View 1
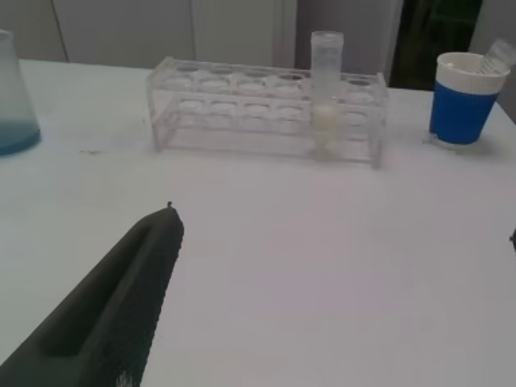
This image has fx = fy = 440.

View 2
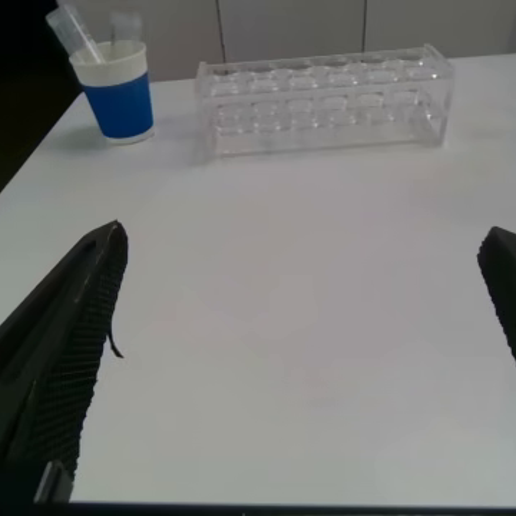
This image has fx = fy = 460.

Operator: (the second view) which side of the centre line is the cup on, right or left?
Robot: left
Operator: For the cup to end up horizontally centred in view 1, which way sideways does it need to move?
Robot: left
